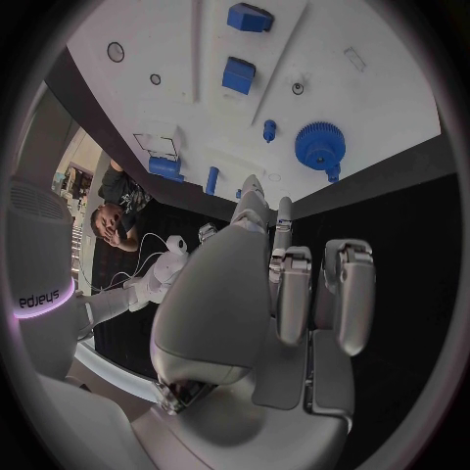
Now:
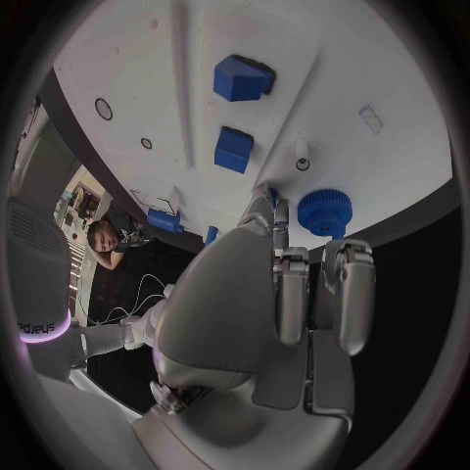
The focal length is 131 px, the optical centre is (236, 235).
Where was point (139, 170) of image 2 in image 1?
[143, 114]
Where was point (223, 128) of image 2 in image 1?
[230, 58]
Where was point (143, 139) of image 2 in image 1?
[152, 75]
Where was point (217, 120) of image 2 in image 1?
[225, 51]
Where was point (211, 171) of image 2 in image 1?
[215, 103]
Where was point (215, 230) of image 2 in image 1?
[216, 171]
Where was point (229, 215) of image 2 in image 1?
[230, 154]
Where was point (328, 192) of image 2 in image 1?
[322, 124]
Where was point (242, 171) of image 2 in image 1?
[245, 93]
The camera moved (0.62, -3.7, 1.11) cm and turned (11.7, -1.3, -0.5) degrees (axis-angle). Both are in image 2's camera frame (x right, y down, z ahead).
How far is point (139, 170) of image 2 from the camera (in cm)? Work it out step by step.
In image 1: (143, 114)
Lens distortion: too large to triangulate
Estimated depth ≈ 14.0 cm
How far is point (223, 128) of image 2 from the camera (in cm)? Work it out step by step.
In image 1: (230, 58)
Lens distortion: too large to triangulate
Estimated depth ≈ 7.4 cm
